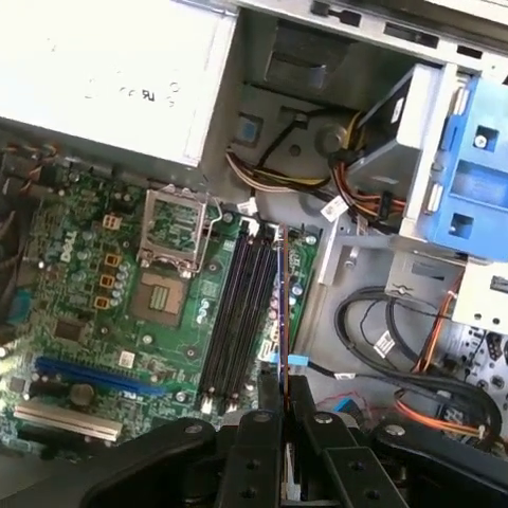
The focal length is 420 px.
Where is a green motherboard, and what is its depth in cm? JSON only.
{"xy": [109, 306], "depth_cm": 34.9}
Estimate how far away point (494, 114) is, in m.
0.197
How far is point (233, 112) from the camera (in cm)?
30.8
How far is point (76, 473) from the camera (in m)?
0.083
